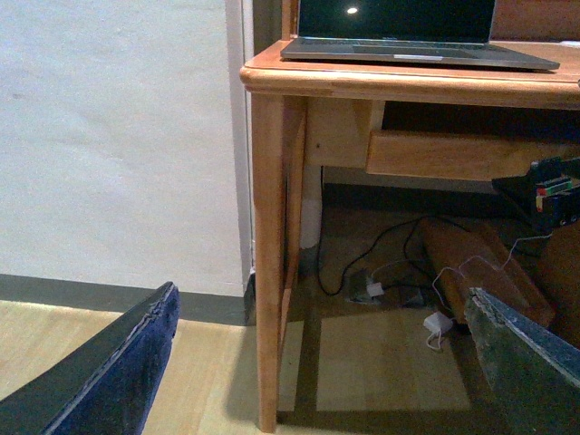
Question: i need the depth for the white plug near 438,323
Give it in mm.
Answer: I'd estimate 979mm.

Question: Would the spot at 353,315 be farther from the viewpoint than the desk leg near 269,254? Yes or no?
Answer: Yes

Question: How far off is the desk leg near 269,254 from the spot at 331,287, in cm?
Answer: Around 63.3cm, point to point.

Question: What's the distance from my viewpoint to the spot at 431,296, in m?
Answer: Depth: 1.085m.

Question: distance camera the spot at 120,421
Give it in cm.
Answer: Depth: 7.5cm.

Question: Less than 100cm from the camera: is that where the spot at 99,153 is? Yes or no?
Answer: Yes

